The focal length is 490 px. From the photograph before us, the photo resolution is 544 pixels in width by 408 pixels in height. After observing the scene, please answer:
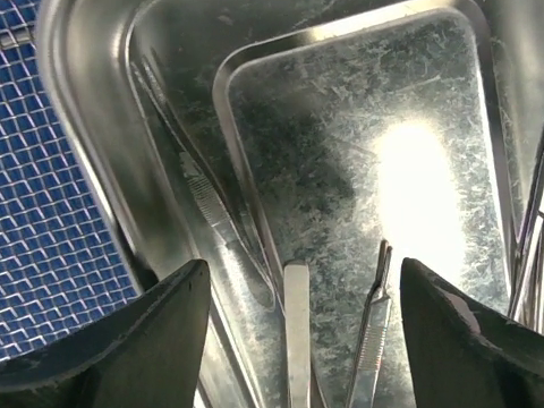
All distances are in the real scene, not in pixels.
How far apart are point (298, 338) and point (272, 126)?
0.282 feet

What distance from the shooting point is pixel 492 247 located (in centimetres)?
19.1

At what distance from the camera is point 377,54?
0.168m

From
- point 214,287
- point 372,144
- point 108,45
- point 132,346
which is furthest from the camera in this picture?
point 372,144

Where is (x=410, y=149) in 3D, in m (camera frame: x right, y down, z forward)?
(0.052, -0.020, 0.178)

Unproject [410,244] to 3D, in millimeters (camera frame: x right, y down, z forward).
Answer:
(55, 16, 190)

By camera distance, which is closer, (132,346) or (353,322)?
(132,346)

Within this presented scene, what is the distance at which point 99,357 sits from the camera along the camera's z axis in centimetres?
7.8

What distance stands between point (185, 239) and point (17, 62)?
81mm

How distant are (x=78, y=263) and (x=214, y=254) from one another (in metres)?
0.052

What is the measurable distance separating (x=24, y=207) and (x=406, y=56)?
14.7 cm

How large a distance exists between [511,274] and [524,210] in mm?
28

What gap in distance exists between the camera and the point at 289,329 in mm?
197

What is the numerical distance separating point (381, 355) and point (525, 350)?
5.16 inches

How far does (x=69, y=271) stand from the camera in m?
0.191

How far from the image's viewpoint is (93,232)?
0.614 ft

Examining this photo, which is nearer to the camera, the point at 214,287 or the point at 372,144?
the point at 214,287

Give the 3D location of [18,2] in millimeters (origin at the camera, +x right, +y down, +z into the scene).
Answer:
(-81, -64, 163)

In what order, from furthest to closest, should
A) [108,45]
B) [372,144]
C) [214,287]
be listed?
1. [372,144]
2. [108,45]
3. [214,287]

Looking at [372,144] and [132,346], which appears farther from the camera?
[372,144]

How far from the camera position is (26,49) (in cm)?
16.8

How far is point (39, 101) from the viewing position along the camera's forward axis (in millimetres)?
172

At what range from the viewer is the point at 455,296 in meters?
0.106
